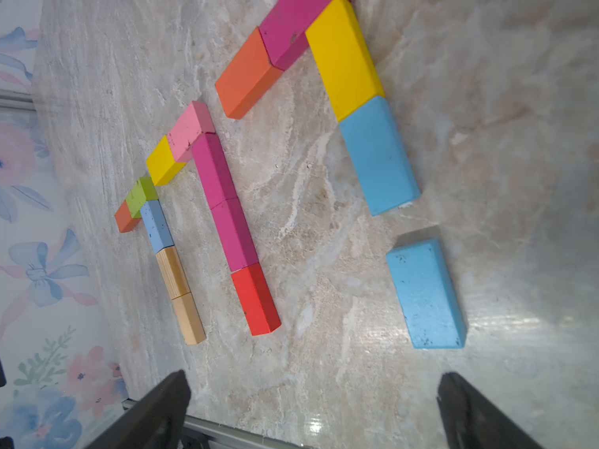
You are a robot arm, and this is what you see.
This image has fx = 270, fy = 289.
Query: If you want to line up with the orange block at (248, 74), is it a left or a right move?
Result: Confirmed: left.
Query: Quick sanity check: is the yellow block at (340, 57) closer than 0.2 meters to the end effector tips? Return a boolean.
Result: True
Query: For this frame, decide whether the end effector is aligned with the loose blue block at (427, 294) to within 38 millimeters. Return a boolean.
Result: False
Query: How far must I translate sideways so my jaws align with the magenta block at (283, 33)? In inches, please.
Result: Roughly 1.0 inches left for the magenta block at (283, 33).
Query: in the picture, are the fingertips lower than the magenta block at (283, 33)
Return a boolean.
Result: True.
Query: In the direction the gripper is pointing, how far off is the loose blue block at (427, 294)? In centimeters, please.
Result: 6.0 centimeters more.
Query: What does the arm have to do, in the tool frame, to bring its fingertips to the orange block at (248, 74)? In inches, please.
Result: In the end effector's own frame, reaching the orange block at (248, 74) takes a move of 2.2 inches left, 4.0 inches up and 6.5 inches forward.
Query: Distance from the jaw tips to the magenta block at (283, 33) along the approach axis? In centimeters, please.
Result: Approx. 15.0 centimeters.
